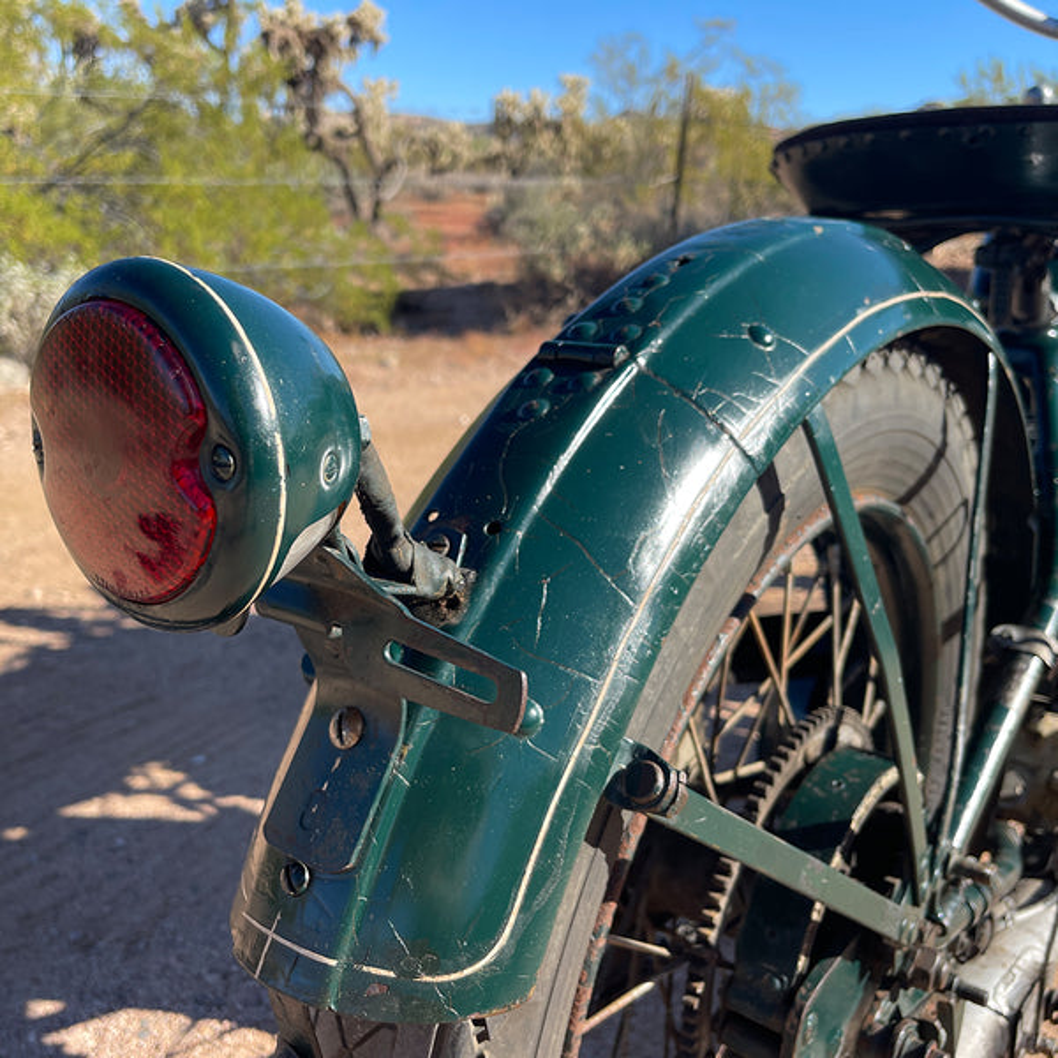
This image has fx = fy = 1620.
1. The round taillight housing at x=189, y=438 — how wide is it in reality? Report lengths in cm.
Somewhere near 12.1 cm.
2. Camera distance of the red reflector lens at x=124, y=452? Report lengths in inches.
Approximately 21.0 in.
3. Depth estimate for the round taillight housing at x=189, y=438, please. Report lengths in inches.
Estimated at 20.6 in.
